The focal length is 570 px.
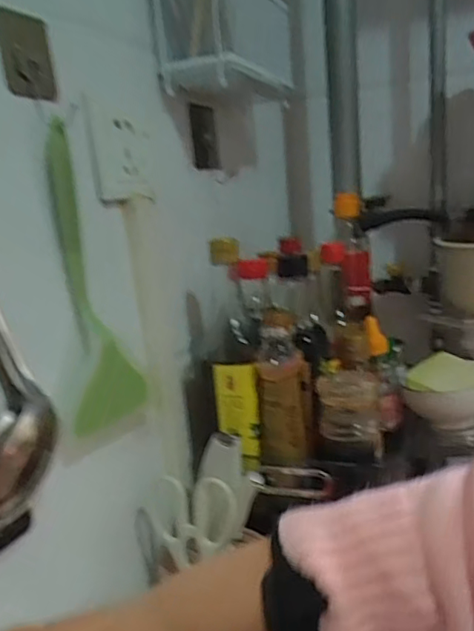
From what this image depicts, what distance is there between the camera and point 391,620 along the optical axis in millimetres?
233

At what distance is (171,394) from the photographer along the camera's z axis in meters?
0.589

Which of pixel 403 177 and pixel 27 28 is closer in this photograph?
pixel 27 28

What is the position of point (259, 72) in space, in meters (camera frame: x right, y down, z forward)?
(0.027, -0.263, 0.676)

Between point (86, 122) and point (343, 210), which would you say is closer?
point (86, 122)

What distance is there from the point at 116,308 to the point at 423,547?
1.148 feet

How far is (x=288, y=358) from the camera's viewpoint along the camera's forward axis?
1.836ft

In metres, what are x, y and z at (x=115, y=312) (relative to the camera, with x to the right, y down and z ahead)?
(-0.105, -0.001, 0.511)

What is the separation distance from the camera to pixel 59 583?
1.918 ft

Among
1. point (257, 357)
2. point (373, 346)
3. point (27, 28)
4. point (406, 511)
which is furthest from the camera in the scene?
point (373, 346)

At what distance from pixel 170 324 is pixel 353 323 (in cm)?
26.1

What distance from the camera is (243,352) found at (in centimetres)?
59.0

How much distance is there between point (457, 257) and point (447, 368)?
0.443 ft

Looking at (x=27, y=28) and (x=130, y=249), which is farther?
(x=130, y=249)

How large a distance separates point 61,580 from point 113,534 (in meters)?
0.072

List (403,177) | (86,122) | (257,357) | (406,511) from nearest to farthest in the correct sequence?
(406,511) < (86,122) < (257,357) < (403,177)

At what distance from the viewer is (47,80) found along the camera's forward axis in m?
0.471

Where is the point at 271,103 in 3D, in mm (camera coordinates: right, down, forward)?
(44, -257, 751)

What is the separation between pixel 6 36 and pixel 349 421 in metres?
0.410

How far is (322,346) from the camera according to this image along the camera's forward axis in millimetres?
618

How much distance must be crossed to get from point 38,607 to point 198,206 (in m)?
0.486

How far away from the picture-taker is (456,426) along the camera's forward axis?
2.160 feet

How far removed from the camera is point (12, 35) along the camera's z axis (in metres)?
0.448
